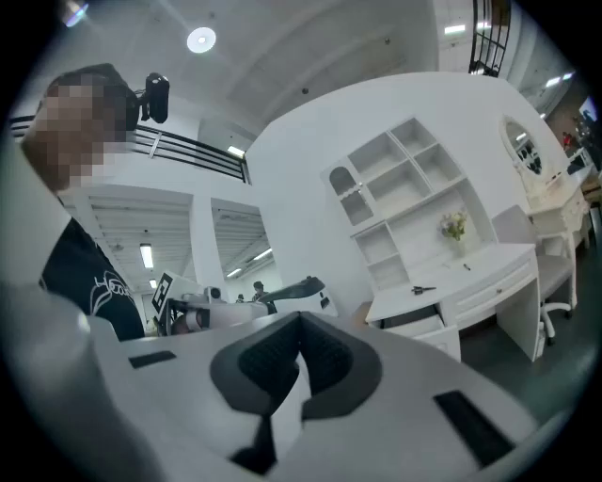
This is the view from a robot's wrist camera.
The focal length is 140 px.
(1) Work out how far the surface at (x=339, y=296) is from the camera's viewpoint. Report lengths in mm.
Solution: 1395 mm.
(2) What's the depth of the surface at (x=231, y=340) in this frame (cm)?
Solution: 6.1 cm.
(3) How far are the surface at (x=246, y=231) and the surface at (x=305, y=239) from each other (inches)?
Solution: 79.4 in.
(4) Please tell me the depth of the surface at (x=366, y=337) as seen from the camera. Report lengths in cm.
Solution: 6.5 cm.
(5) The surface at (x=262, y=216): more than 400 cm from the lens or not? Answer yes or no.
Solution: No.
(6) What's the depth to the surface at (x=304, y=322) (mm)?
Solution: 97 mm.
